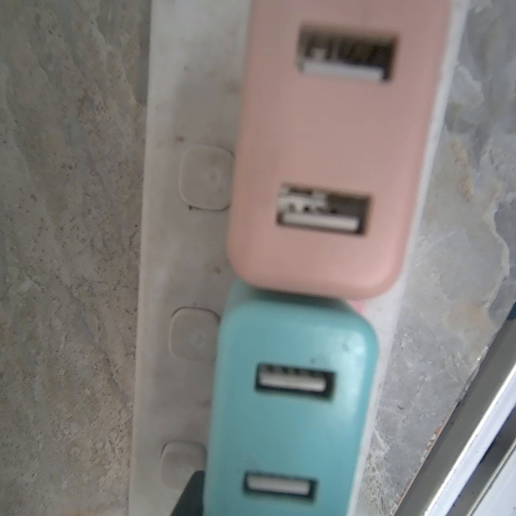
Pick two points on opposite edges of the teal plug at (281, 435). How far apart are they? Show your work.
True size ≈ 2.5 cm
Opposite edges: (209, 427), (360, 445)
Apparent size = √((360 − 209)² + (445 − 427)²) = 152 px
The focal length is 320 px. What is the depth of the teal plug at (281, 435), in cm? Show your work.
Depth = focal length × true size ÷ apparent size = 320 × 2.5 ÷ 152 = 5.3 cm
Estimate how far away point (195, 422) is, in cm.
10.4
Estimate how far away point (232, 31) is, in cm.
8.0
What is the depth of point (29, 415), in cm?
14.0
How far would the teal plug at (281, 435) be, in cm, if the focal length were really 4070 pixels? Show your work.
Depth = focal length × true size ÷ apparent size = 4070 × 2.5 ÷ 152 = 66.9 cm
